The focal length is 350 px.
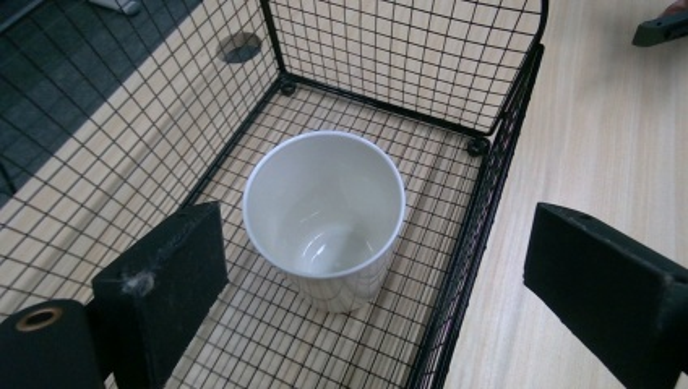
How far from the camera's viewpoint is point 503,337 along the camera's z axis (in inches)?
8.90

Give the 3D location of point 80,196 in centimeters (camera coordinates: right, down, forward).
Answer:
(-22.0, 0.2, 29.2)

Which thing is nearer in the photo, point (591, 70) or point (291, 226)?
point (291, 226)

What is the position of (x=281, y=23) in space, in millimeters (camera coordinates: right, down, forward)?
(-69, -189, 387)

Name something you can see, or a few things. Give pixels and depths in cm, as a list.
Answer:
- white ceramic cup (325, 219): 25.1 cm

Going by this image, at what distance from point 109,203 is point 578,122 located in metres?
0.403

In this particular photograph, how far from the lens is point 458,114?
31.5cm

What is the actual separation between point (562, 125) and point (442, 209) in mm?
139

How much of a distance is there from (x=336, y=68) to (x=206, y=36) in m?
0.156

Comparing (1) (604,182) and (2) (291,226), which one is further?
(1) (604,182)

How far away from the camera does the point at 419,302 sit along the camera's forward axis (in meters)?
0.236

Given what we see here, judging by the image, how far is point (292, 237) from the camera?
0.768ft

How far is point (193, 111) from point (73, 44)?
1408mm

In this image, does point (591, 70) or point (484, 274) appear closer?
point (484, 274)

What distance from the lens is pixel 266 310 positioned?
239mm

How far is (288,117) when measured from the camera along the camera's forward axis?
0.320 metres

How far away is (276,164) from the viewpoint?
6.88 inches

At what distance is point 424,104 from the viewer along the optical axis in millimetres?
321
